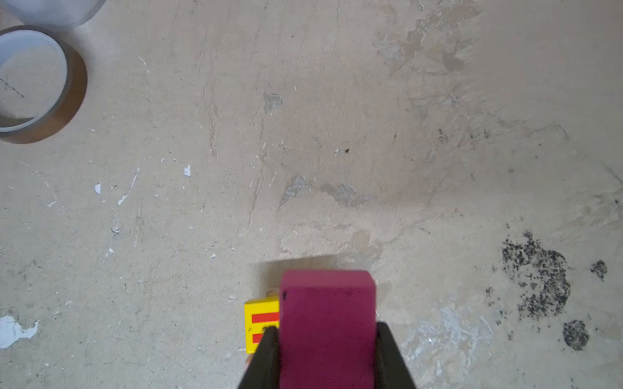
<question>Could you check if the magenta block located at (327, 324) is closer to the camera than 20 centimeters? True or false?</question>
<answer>true</answer>
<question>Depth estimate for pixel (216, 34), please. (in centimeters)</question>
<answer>24.8</answer>
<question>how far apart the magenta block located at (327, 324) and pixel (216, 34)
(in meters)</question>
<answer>0.250</answer>
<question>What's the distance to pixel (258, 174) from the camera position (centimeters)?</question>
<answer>22.8</answer>
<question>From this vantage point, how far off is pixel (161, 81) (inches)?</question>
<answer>9.6</answer>
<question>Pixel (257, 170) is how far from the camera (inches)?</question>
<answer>9.0</answer>
